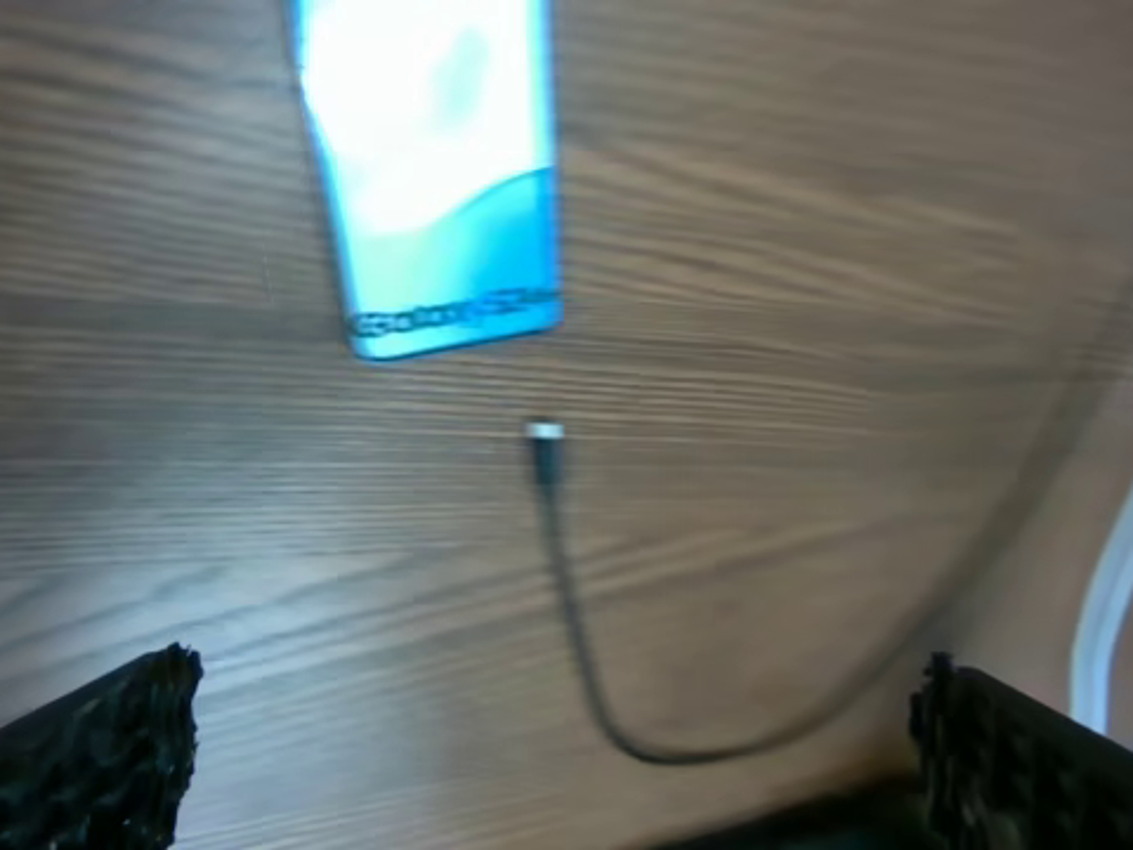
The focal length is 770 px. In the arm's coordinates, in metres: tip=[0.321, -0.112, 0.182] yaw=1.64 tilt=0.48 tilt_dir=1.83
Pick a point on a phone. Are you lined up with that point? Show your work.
Phone: at (418, 69)
Where the gripper would land: (301, 339)
Error right in the picture ≈ 0.042 m
Error up in the picture ≈ 0.082 m
Picture right, in the arm's axes = (cos(yaw), sin(yaw)) = (cos(1.64), sin(1.64)) = (-0.069, 0.998)
Picture up, in the arm's axes = (-sin(yaw), cos(yaw)) = (-0.998, -0.069)
Move = error right × picture right + error up × picture up = 0.042 × (-0.069, 0.998) + 0.082 × (-0.998, -0.069) = (-0.085, 0.036) m
Goal = tip + move = (0.321, -0.112) + (-0.085, 0.036) = (0.236, -0.076) m
Length of the move = √((-0.085)² + 0.036²) = 0.092 m
Lined up (within 0.02 m)? 0.092 ≥ 0.02, so no
